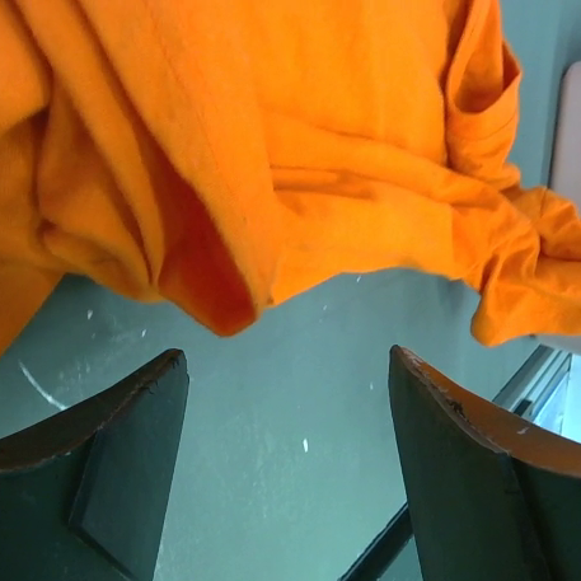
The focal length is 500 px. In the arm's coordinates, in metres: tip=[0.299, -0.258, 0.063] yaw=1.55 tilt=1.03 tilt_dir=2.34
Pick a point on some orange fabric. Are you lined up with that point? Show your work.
Orange fabric: pixel (218, 151)
Going straight down, the gripper lands at: (185, 330)
Error right in the picture ~ -0.028 m (as if seen from straight overhead; perspective puts the point's pixel right of the landing spot)
Error up in the picture ~ 0.058 m
Picture right, in the arm's axes = (cos(yaw), sin(yaw)) = (cos(1.55), sin(1.55)) = (0.021, 1.000)
Picture up, in the arm's axes = (-sin(yaw), cos(yaw)) = (-1.000, 0.021)
Move = error right * picture right + error up * picture up = -0.028 * (0.021, 1.000) + 0.058 * (-1.000, 0.021) = (-0.059, -0.027) m
New position = tip + move = (0.299, -0.258) + (-0.059, -0.027) = (0.240, -0.285) m
Length of the move = sqrt((-0.059)**2 + (-0.027)**2) = 0.065 m
Lined up (within 0.02 m)? 0.065 >= 0.02, so no
